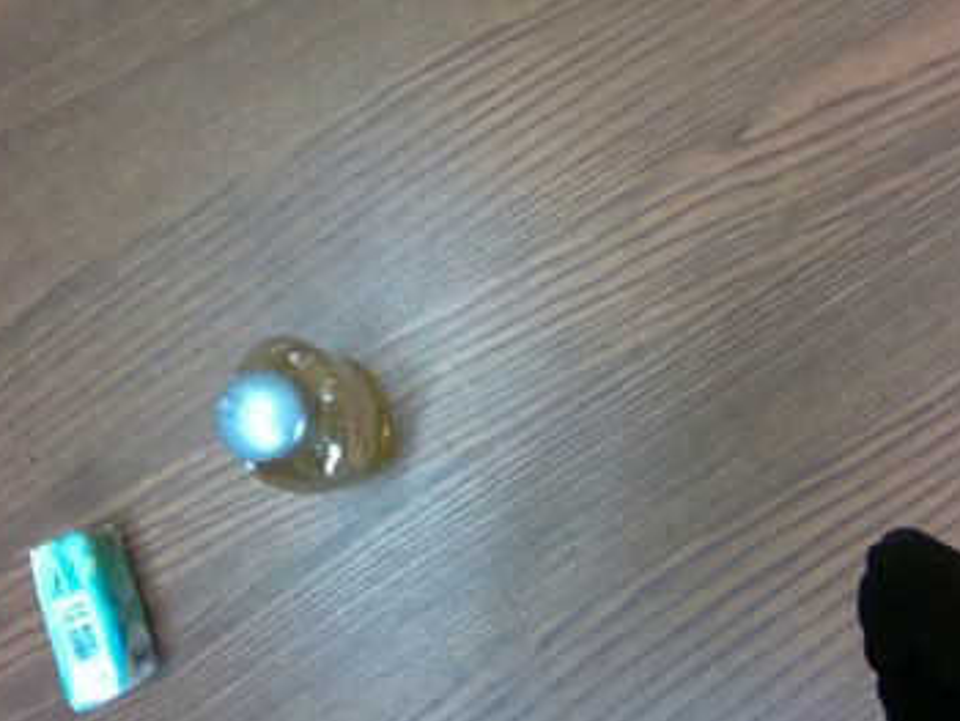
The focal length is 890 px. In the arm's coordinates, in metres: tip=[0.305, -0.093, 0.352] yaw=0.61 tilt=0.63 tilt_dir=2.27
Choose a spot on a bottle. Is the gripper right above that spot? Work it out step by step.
Bottle: at (303, 423)
Where the gripper would land: (488, 459)
Error right in the image ≈ -0.075 m
Error up in the image ≈ 0.017 m
Image right, in the arm's axes = (cos(yaw), sin(yaw)) = (cos(0.61), sin(0.61)) = (0.820, 0.573)
Image up, in the arm's axes = (-sin(yaw), cos(yaw)) = (-0.573, 0.820)
Move = error right × image right + error up × image up = -0.075 × (0.820, 0.573) + 0.017 × (-0.573, 0.820) = (-0.071, -0.029) m
Goal = tip + move = (0.305, -0.093) + (-0.071, -0.029) = (0.234, -0.122) m
Distance to move = √((-0.071)² + (-0.029)²) = 0.077 m
Lined up (within 0.02 m)? 0.077 ≥ 0.02, so no
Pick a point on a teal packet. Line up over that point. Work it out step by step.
Teal packet: at (83, 582)
Where the gripper would land: (488, 459)
Error right in the image ≈ -0.184 m
Error up in the image ≈ -0.056 m
Image right, in the arm's axes = (cos(yaw), sin(yaw)) = (cos(0.61), sin(0.61)) = (0.820, 0.573)
Image up, in the arm's axes = (-sin(yaw), cos(yaw)) = (-0.573, 0.820)
Move = error right × image right + error up × image up = -0.184 × (0.820, 0.573) + (-0.056) × (-0.573, 0.820) = (-0.119, -0.151) m
Goal = tip + move = (0.305, -0.093) + (-0.119, -0.151) = (0.186, -0.244) m
Distance to move = √((-0.119)² + (-0.151)²) = 0.192 m
Lined up before moving (within 0.02 m)? 0.192 ≥ 0.02, so no
